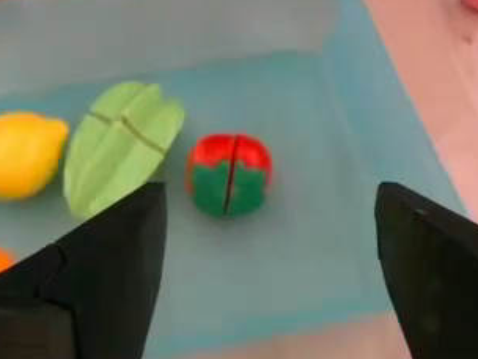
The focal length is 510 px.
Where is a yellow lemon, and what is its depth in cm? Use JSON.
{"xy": [7, 167], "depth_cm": 24.9}
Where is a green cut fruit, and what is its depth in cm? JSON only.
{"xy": [132, 122], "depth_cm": 25.5}
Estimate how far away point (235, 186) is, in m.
0.240
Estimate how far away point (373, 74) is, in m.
0.260
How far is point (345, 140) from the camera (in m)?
0.293
